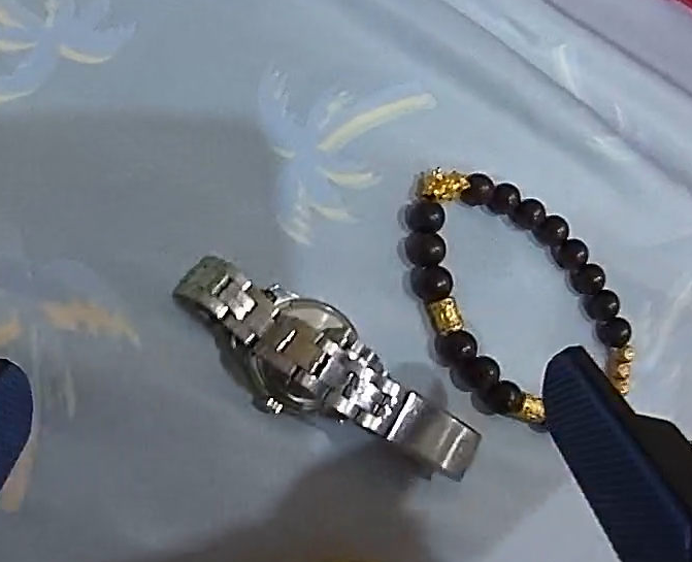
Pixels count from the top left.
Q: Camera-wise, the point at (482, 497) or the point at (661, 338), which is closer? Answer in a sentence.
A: Between the point at (482, 497) and the point at (661, 338), the one more in the foreground is the point at (482, 497).
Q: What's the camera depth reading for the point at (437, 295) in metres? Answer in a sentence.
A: The point at (437, 295) appears at a camera distance of 0.142 m.
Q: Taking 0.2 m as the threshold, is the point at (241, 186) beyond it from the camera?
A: no
